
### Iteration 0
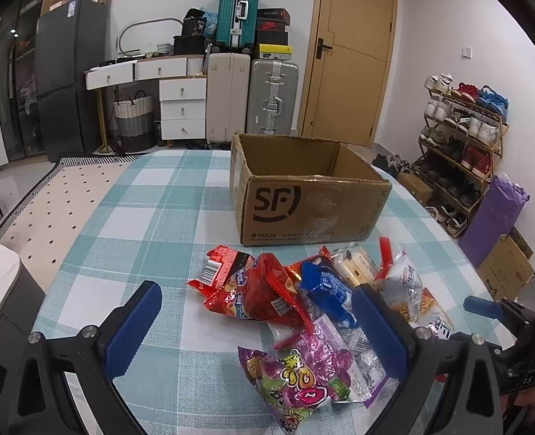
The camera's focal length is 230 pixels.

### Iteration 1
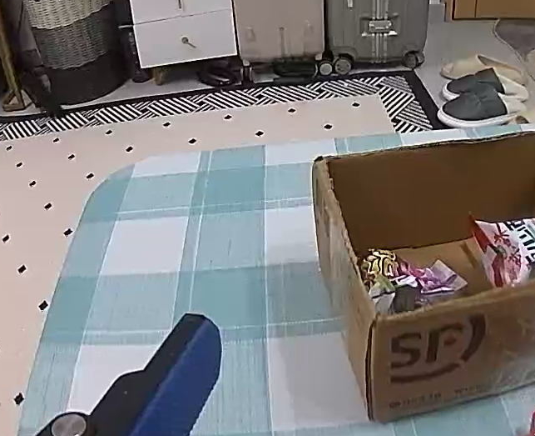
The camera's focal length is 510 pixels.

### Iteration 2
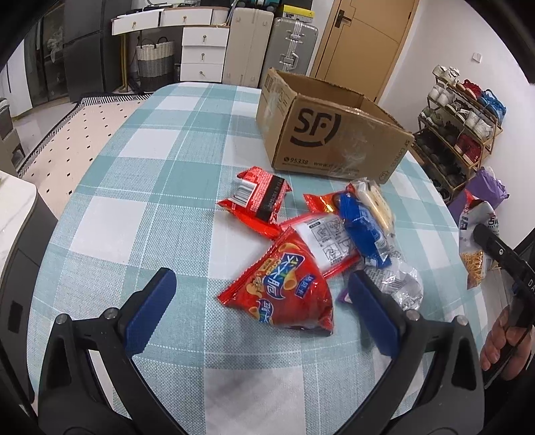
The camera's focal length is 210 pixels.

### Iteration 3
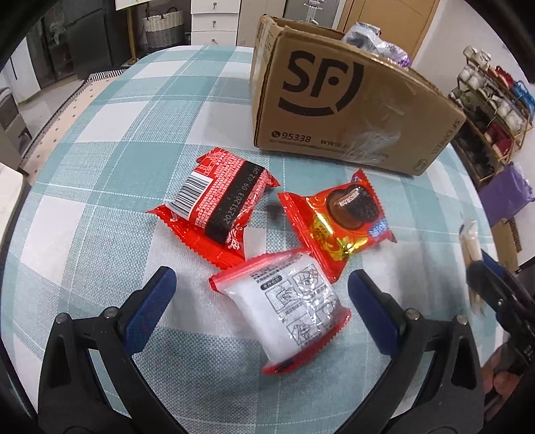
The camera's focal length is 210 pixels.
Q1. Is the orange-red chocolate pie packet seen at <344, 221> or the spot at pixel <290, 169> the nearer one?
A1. The orange-red chocolate pie packet seen at <344, 221>.

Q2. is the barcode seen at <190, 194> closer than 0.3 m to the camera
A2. Yes.

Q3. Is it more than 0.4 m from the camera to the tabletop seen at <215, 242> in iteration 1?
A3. Yes.

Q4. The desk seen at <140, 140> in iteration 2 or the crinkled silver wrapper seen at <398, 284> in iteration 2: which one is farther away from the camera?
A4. The desk.

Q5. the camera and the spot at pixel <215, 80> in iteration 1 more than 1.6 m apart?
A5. Yes.

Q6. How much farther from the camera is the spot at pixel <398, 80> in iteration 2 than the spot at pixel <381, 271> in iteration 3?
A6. 1.73 m.

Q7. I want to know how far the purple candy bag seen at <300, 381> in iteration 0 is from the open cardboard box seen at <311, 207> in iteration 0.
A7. Roughly 0.24 m.

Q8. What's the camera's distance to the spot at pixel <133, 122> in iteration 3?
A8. Roughly 0.21 m.

